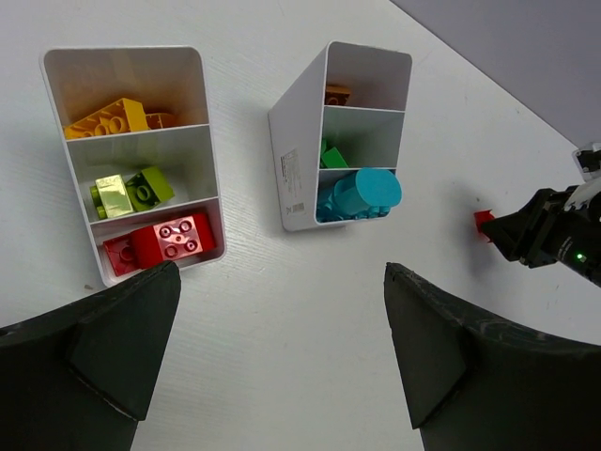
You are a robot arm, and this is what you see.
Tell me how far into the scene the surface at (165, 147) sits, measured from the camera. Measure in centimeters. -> 29
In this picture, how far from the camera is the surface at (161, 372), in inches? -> 13
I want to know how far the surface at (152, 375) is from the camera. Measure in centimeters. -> 12
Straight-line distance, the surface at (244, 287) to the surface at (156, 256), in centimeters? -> 12
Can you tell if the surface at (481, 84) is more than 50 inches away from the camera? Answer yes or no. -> no
